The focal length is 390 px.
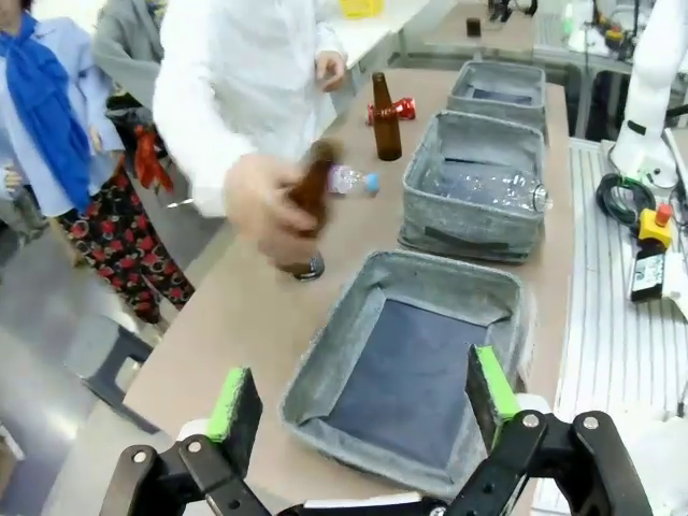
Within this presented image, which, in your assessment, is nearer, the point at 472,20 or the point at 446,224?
the point at 446,224

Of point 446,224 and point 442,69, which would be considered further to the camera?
point 442,69

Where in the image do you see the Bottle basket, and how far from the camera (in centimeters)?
(323, 359), 48.0 centimeters

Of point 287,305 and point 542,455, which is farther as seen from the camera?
point 287,305

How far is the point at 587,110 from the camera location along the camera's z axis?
1.665 meters

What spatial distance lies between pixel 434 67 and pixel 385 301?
130.09 inches

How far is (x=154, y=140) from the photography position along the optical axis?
2.161m

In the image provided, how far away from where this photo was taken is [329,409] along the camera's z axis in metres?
0.472

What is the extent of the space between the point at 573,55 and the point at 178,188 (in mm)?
2655

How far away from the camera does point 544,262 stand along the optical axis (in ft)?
1.865

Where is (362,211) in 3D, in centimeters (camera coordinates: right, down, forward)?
(3.4, -9.8, 72.2)

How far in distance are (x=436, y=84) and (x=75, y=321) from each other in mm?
2256

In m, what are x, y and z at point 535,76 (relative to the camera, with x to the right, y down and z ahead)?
(0.518, -0.506, 0.882)

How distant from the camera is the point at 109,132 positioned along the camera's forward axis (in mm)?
992

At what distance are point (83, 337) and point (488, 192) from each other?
147.5 centimetres

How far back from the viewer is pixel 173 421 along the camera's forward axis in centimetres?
49.2

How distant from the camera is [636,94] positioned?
2.244ft

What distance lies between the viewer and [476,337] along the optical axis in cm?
50.4
